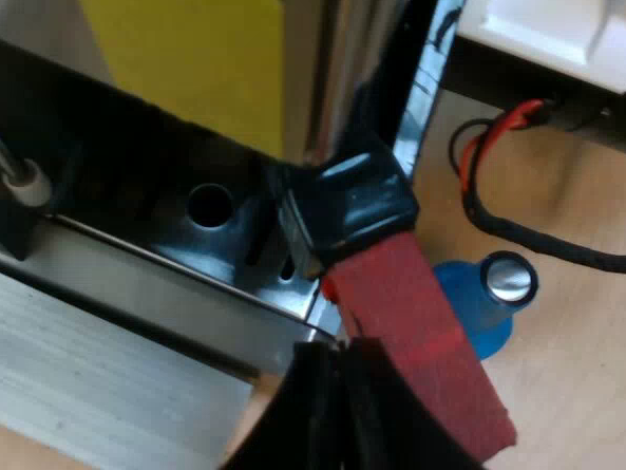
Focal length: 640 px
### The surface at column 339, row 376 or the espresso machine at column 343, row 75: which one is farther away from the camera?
The surface at column 339, row 376 is the more distant one.

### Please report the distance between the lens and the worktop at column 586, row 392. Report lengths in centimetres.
Around 31 centimeters.

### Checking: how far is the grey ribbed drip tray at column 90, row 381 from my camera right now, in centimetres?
24 centimeters.

